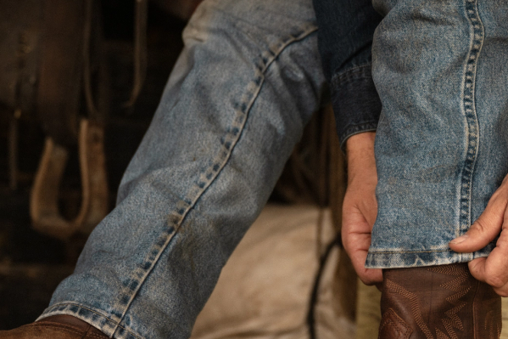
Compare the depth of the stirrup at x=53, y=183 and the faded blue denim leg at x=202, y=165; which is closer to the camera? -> The faded blue denim leg
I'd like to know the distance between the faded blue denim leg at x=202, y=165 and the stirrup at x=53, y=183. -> 0.62 metres
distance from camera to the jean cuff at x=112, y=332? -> 1.15 metres
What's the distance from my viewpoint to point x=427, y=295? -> 1.09 metres
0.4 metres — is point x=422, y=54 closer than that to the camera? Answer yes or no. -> No
